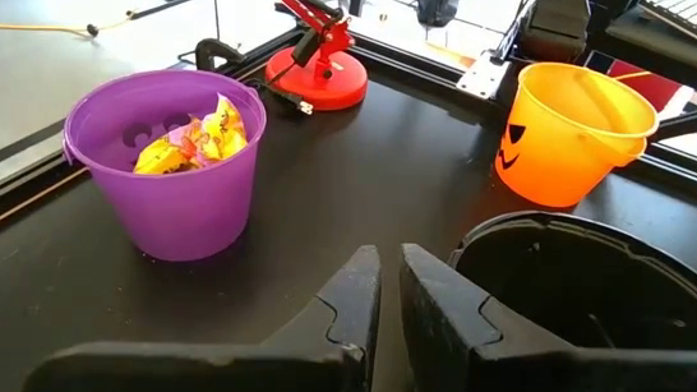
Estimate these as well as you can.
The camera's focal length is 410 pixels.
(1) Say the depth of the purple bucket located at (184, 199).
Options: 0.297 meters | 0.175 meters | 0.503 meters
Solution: 0.297 meters
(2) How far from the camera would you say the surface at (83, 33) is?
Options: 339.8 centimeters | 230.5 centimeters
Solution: 230.5 centimeters
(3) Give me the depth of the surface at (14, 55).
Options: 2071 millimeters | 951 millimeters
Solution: 2071 millimeters
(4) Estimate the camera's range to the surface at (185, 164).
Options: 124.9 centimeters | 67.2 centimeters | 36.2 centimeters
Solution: 36.2 centimeters
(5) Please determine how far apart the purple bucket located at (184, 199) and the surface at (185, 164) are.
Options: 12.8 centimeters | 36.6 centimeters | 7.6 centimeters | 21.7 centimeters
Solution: 7.6 centimeters
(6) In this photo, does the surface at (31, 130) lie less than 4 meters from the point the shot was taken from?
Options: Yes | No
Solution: Yes
